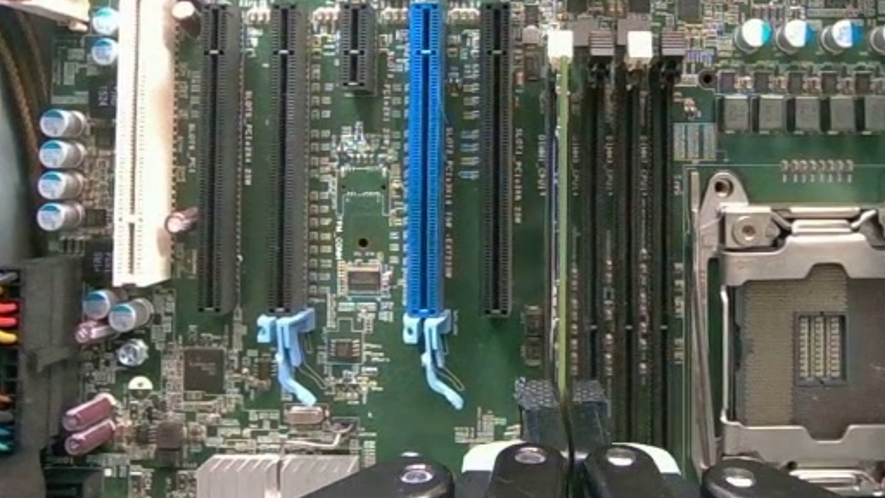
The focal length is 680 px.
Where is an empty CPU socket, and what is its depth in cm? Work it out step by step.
Location: (821, 322)
Opposite edges: (813, 206), (828, 476)
Size in the image = √((828 - 813)² + (476 - 206)²) = 270 px
Actual size ≈ 7.9 cm
Depth = focal length · actual size / size in the image = 680 · 7.9 / 270 = 19.9 cm
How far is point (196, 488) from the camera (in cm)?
20.3
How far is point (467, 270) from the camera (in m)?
0.205
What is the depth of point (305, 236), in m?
0.202
